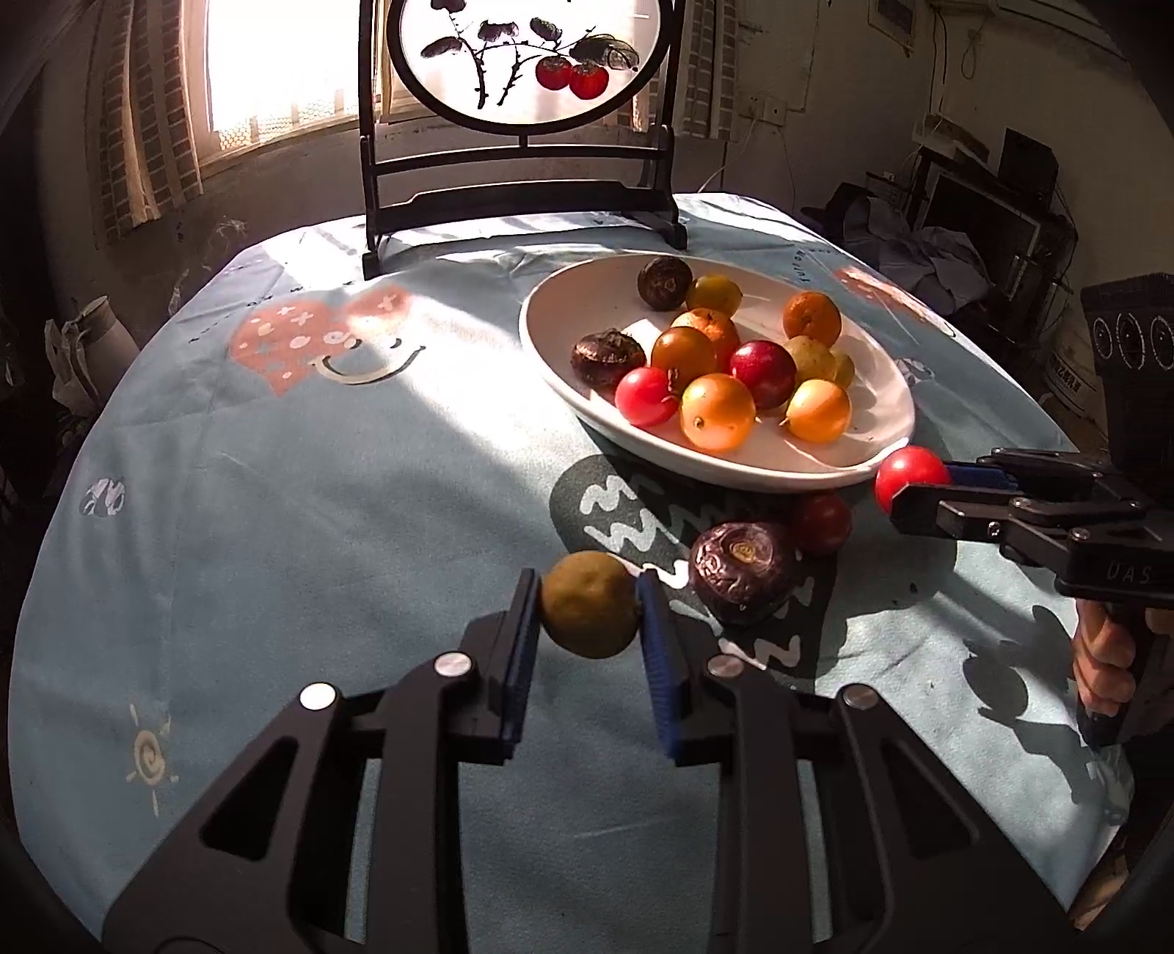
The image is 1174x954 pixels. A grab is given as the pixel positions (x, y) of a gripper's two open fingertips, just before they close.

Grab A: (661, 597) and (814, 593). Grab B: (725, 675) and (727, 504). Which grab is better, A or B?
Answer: A

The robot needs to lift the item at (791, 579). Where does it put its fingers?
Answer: [[671, 583], [801, 572]]

